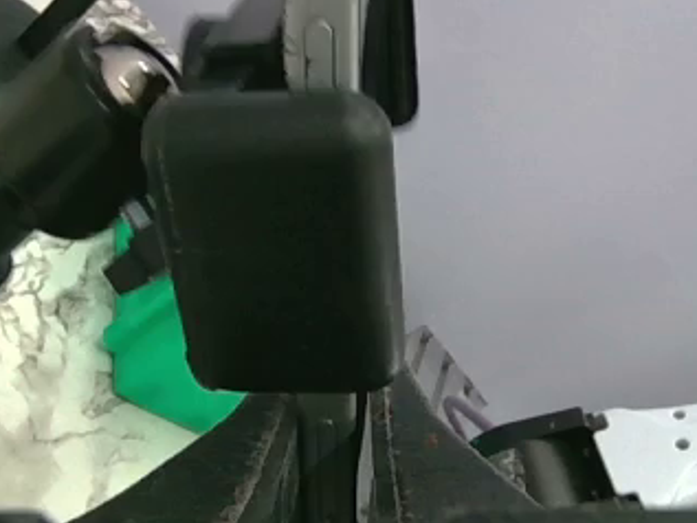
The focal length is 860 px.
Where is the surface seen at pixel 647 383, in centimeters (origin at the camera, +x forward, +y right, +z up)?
(70.2, 24.7, -10.1)

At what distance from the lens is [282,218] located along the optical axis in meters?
0.090

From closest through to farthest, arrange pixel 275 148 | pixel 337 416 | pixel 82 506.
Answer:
pixel 275 148 < pixel 337 416 < pixel 82 506

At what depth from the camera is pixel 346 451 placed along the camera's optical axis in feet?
0.370

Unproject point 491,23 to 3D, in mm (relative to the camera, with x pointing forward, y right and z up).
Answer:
(636, 107, 177)

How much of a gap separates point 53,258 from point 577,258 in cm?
41.7

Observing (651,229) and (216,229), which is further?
(651,229)

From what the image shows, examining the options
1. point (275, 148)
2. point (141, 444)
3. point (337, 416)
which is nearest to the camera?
point (275, 148)

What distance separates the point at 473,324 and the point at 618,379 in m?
0.128

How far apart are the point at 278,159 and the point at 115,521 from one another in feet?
0.122

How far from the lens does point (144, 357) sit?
1.281 feet

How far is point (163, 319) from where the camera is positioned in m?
0.388

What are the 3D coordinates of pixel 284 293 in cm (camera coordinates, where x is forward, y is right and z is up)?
(9.5, -0.7, -0.3)

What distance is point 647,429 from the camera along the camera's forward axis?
0.392 m

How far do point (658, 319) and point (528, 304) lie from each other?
10.4cm

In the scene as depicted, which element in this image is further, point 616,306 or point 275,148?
point 616,306

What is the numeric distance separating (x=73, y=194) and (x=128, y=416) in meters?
0.231

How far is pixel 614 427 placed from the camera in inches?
15.59

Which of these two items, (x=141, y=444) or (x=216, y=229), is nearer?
(x=216, y=229)

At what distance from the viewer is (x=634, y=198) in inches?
25.78

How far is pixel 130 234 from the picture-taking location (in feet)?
1.462

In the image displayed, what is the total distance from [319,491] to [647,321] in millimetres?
618

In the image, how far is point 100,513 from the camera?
8.1 cm
